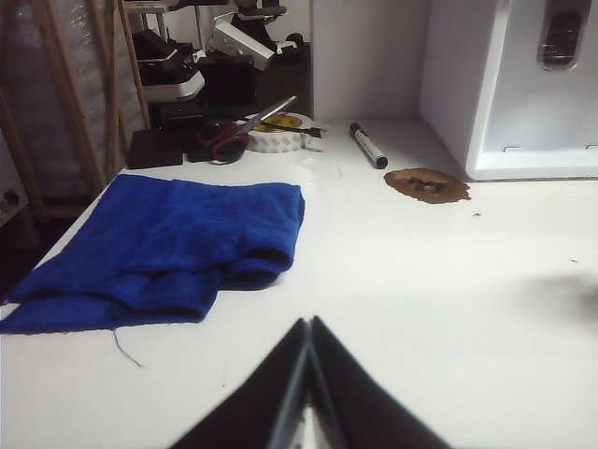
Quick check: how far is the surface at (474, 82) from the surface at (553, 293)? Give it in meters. 0.259 meters
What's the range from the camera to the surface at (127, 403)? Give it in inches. 10.9 inches
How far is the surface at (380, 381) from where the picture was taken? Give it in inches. 11.1 inches
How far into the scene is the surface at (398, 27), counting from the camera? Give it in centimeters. 67.3 centimeters
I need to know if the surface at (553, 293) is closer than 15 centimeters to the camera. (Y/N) N
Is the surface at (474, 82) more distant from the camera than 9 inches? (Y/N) Y
